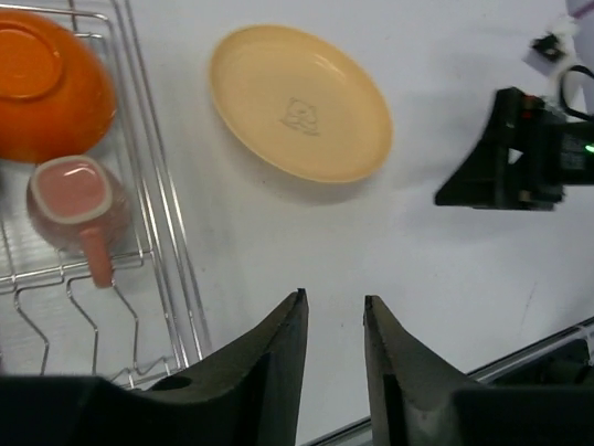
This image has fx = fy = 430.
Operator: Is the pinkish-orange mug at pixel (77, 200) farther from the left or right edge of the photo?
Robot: right
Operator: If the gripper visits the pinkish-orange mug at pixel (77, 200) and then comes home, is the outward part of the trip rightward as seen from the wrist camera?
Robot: no
